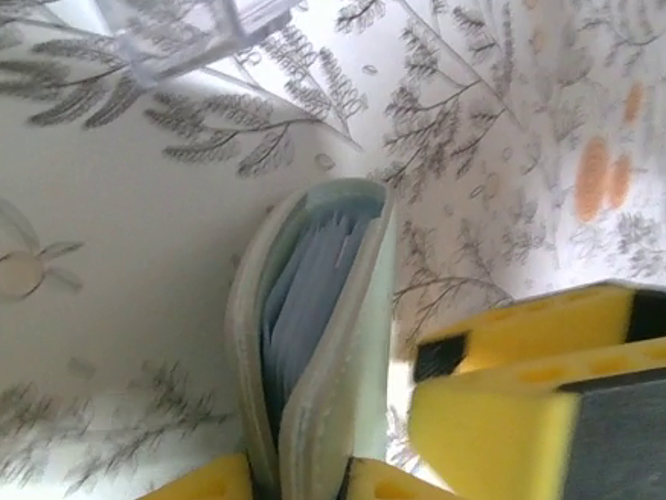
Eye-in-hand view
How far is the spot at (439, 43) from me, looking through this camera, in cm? About 17.2 cm
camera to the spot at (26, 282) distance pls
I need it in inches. About 3.7 in
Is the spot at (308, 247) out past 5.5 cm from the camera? Yes
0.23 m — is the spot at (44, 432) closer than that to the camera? Yes
